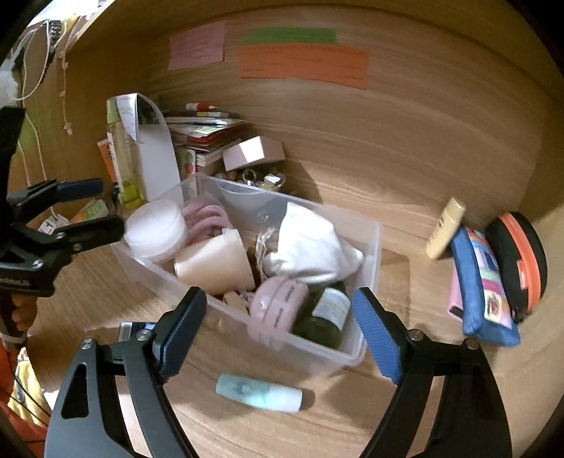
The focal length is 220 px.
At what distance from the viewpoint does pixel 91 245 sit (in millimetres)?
96

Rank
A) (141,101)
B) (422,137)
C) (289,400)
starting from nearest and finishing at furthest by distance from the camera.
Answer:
(289,400), (141,101), (422,137)

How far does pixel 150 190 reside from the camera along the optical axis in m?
0.354

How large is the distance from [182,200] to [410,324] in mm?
325

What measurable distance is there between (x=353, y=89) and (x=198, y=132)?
223 mm

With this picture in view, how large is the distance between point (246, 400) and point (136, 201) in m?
0.384

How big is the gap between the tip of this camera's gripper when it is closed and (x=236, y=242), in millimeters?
79

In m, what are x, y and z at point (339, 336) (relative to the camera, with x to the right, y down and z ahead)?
(0.047, 0.079, 0.150)

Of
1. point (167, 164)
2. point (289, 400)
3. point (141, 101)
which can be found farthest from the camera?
point (167, 164)

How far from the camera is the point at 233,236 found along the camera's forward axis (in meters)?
0.196

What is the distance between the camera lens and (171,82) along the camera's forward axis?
33.4 cm

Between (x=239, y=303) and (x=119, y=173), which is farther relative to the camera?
(x=119, y=173)

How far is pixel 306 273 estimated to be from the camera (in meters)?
0.200

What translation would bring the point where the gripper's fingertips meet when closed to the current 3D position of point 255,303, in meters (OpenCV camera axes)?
(-0.019, 0.017, 0.031)

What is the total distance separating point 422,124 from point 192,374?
40.1 cm

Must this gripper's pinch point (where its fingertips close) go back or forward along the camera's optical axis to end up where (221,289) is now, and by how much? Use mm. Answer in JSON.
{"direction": "forward", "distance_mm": 62}

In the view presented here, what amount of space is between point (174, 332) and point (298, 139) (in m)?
0.322

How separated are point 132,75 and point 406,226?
0.639 m

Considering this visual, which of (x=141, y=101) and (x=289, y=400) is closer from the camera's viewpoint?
(x=289, y=400)

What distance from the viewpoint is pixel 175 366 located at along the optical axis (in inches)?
2.57

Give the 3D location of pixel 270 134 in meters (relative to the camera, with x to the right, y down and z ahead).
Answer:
(-0.013, -0.166, 0.336)

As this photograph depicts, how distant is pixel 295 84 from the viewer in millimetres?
270

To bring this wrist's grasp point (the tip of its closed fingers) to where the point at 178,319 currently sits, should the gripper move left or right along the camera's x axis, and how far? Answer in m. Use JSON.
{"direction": "left", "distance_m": 0.043}

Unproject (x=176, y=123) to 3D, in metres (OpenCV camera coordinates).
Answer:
(-0.165, -0.179, 0.291)

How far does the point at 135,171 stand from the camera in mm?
334

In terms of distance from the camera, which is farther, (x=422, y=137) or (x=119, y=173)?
(x=119, y=173)

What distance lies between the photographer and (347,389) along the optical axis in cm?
15.2
